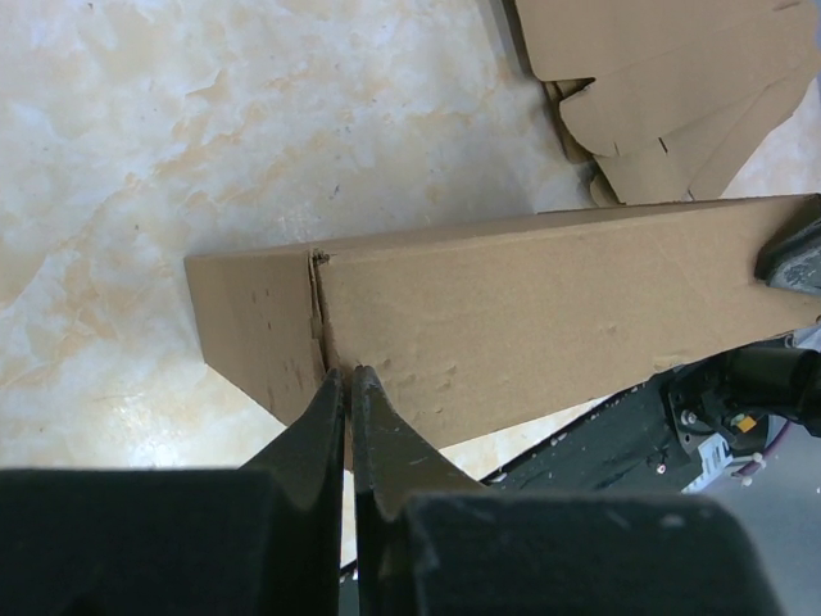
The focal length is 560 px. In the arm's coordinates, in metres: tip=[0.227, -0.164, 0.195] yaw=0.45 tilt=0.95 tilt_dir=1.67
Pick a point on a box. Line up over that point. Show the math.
Box: at (511, 317)
Where the gripper would land: (212, 341)
Gap right in the image ≈ 0.057 m
Gap up in the image ≈ 0.016 m
Image right, in the arm's axes = (cos(yaw), sin(yaw)) = (cos(0.45), sin(0.45)) = (0.900, 0.435)
Image up, in the arm's axes = (-sin(yaw), cos(yaw)) = (-0.435, 0.900)
Move = gap right × image right + gap up × image up = 0.057 × (0.900, 0.435) + 0.016 × (-0.435, 0.900) = (0.044, 0.039) m
Target = tip + move = (0.227, -0.164) + (0.044, 0.039) = (0.271, -0.125) m
Distance to move = √(0.044² + 0.039²) = 0.059 m
Lined up before the move (within 0.02 m)? 0.059 ≥ 0.02, so no
